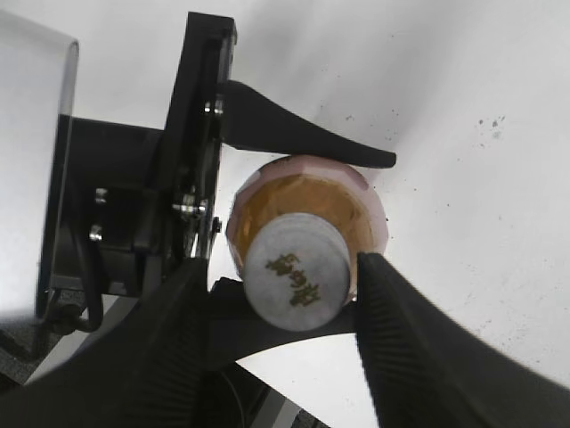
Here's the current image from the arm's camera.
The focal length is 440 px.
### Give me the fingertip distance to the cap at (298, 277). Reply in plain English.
Straight-line range from the fingertips to the cap at (298, 277): 0.014 meters.

